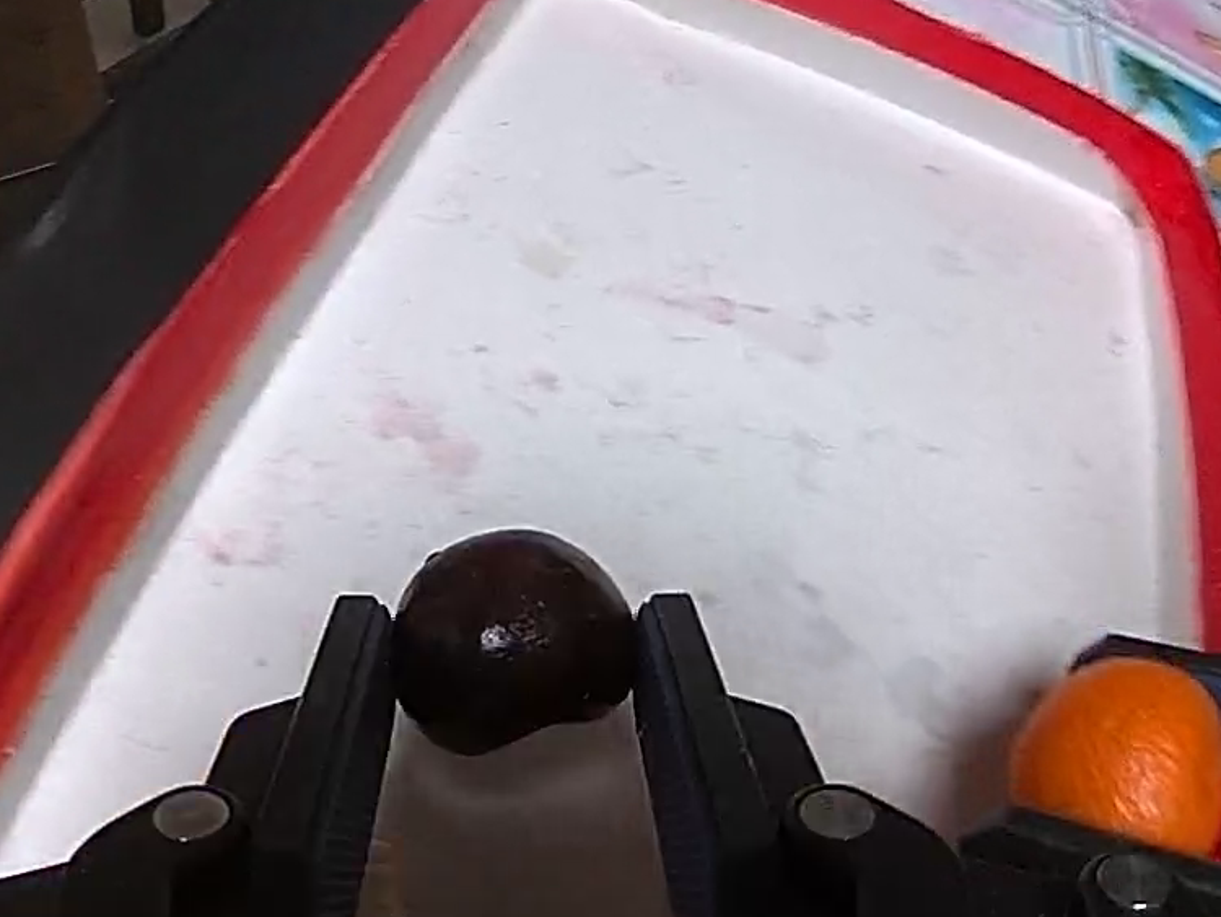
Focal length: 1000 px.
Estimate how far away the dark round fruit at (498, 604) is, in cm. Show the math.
Physical span ~ 2.4 cm
Endpoints: (478, 537), (537, 730)
Span in pixels = sqrt((537 - 478)**2 + (730 - 537)**2) = 202 px
Distance from the camera = focal length * physical span / span in pixels = 1000 * 2.4 / 202 = 11.9 cm
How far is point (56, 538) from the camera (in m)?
0.13
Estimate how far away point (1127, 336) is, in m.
0.23
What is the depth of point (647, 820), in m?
0.15
